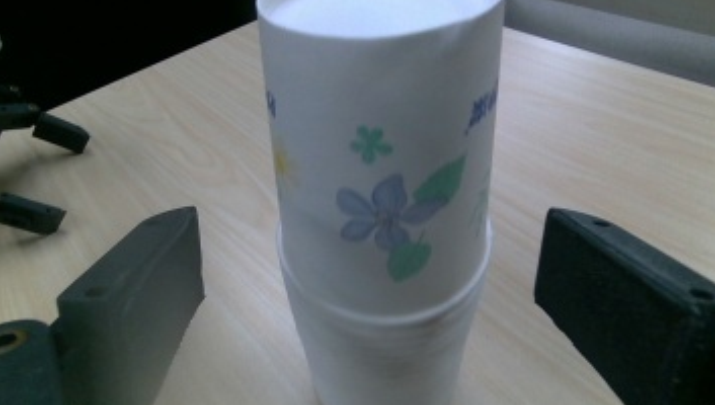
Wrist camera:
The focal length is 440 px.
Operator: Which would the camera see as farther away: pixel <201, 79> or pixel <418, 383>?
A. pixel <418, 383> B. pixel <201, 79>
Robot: B
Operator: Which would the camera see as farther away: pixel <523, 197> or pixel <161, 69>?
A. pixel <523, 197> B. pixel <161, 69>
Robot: B
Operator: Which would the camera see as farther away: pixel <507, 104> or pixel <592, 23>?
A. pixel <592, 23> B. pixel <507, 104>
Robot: A
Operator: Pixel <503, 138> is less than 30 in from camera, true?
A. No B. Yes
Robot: B
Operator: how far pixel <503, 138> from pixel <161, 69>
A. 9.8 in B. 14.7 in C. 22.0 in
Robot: B
